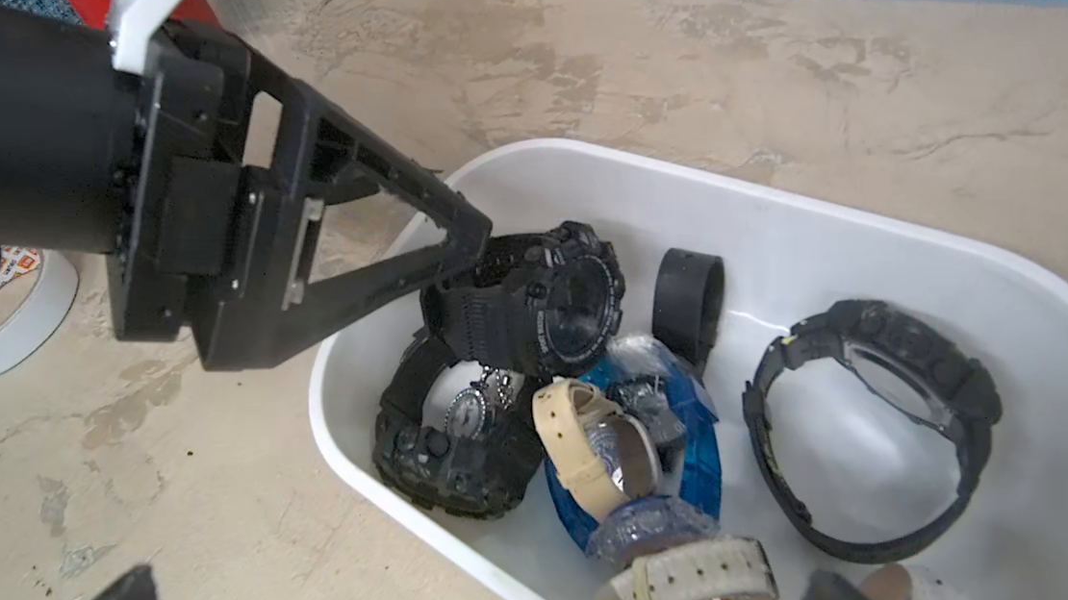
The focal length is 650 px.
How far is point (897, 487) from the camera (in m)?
0.24
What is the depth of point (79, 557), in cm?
31.0
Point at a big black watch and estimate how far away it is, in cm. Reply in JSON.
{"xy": [526, 313], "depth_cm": 23.0}
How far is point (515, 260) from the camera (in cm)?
26.9
